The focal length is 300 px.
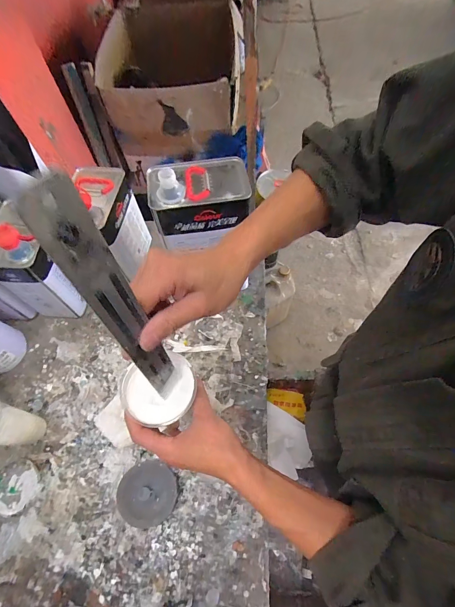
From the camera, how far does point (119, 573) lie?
0.44 m

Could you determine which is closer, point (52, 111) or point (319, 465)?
point (319, 465)

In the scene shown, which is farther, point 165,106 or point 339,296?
point 339,296

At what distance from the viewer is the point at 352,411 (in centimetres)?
29.8

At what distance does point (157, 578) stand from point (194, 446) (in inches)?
13.09

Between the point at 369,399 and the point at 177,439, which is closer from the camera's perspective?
the point at 369,399

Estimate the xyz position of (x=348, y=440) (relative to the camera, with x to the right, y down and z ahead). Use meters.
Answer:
(0.134, 0.152, 0.299)

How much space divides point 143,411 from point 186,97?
2.854 feet

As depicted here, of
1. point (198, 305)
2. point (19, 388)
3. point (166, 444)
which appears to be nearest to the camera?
point (198, 305)

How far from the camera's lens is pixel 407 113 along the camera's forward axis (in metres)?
0.28

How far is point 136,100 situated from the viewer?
0.91m

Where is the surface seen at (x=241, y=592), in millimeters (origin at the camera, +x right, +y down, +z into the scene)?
(24, 471, 418)

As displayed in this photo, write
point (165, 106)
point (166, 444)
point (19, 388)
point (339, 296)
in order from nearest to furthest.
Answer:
point (166, 444) → point (19, 388) → point (165, 106) → point (339, 296)

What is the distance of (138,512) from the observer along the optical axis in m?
0.46

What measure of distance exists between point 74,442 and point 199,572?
0.32 m

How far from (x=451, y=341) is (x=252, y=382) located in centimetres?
42.5

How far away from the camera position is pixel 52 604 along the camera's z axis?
43.0 centimetres

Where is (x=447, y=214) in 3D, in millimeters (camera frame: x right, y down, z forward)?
(226, -86, 305)

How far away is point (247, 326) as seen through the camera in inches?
26.22

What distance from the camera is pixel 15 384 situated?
2.097ft

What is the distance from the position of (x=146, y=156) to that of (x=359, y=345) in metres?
0.94

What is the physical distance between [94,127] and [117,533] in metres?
1.06

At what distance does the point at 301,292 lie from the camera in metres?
1.63
